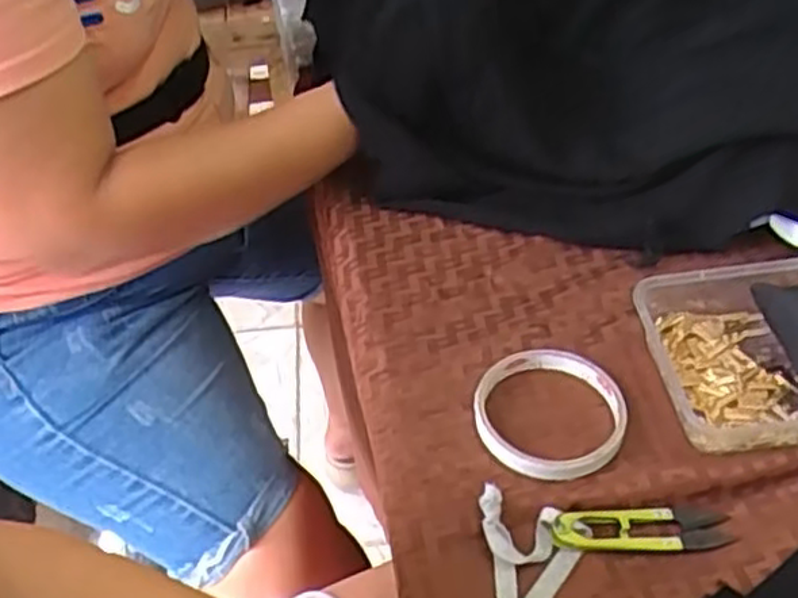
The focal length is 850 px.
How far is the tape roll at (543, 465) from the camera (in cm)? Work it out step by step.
Edges: (473, 415), (627, 415)
Actual size ≈ 8.9 cm
Size in the image = 627 − 473 = 154 px
Distance = focal length × actual size ÷ size in the image = 850 × 8.9 ÷ 154 = 49.1 cm
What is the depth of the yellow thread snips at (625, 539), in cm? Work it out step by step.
Edges: (551, 532), (728, 532)
Actual size ≈ 9.4 cm
Size in the image = 728 − 551 = 177 px
Distance = focal length × actual size ÷ size in the image = 850 × 9.4 ÷ 177 = 45.1 cm
